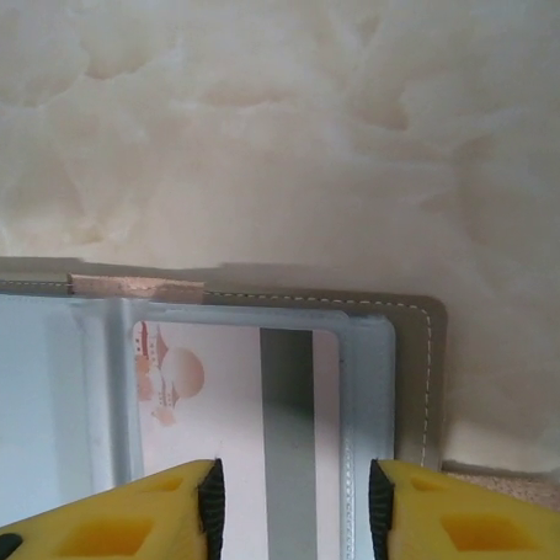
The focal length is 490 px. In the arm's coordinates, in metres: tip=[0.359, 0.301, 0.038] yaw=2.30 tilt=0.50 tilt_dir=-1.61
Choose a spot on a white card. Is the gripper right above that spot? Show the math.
White card: pixel (209, 431)
Going straight down, the gripper lands at: (324, 449)
Gap right in the picture ≈ -0.029 m
Gap up in the picture ≈ 0.000 m
Picture right, in the arm's axes = (cos(yaw), sin(yaw)) = (cos(2.30), sin(2.30)) = (-0.666, 0.746)
Picture up, in the arm's axes = (-sin(yaw), cos(yaw)) = (-0.746, -0.666)
Move = gap right * picture right + gap up * picture up = -0.029 * (-0.666, 0.746) + 0.000 * (-0.746, -0.666) = (0.019, -0.022) m
New position = tip + move = (0.359, 0.301) + (0.019, -0.022) = (0.378, 0.279) m
Length of the move = sqrt(0.019^2 + (-0.022)^2) = 0.029 m
Lined up (within 0.02 m)? 0.029 >= 0.02, so no
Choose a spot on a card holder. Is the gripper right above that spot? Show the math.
Card holder: pixel (420, 371)
Going straight down, the gripper lands at: (324, 449)
Gap right in the picture ≈ 0.019 m
Gap up in the picture ≈ 0.019 m
Picture right, in the arm's axes = (cos(yaw), sin(yaw)) = (cos(2.30), sin(2.30)) = (-0.666, 0.746)
Picture up, in the arm's axes = (-sin(yaw), cos(yaw)) = (-0.746, -0.666)
Move = gap right * picture right + gap up * picture up = 0.019 * (-0.666, 0.746) + 0.019 * (-0.746, -0.666) = (-0.027, 0.002) m
New position = tip + move = (0.359, 0.301) + (-0.027, 0.002) = (0.332, 0.303) m
Length of the move = sqrt((-0.027)^2 + 0.002^2) = 0.027 m
Lined up (within 0.02 m)? 0.027 >= 0.02, so no
